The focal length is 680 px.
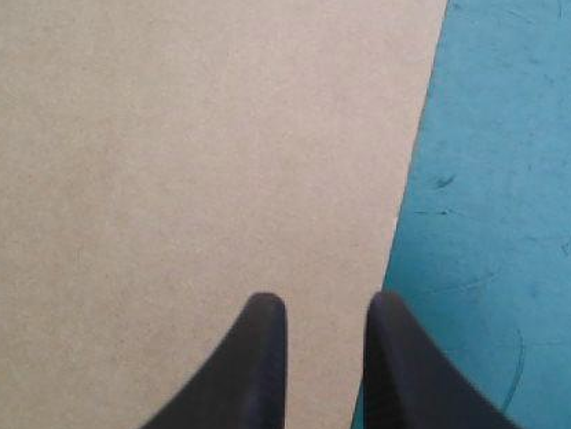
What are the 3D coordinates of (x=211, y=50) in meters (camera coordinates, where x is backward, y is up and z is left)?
(-0.242, 0.059, 0.027)

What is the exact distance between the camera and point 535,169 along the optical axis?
231mm

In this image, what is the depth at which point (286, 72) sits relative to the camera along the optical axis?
23.9 centimetres

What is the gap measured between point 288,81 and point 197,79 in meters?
0.033

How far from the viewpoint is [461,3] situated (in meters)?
0.234

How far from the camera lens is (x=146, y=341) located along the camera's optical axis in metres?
0.243

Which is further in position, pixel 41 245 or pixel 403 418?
pixel 41 245

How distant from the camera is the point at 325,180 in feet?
0.779

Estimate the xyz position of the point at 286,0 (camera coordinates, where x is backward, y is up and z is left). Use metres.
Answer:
(-0.239, 0.077, 0.000)

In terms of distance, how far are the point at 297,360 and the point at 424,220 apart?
0.065 metres

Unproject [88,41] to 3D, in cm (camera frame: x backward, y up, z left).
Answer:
(-24.6, 6.3, 7.1)

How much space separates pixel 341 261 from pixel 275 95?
63 mm

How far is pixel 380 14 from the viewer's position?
0.236m

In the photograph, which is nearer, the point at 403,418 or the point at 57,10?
the point at 403,418

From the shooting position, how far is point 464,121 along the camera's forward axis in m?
0.234

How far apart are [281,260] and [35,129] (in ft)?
0.330

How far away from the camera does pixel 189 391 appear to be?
88 mm

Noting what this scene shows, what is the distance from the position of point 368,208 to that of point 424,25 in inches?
2.66

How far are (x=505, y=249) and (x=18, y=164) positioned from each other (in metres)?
0.174

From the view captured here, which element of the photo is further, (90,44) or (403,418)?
(90,44)

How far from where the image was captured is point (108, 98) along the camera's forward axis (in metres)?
0.245
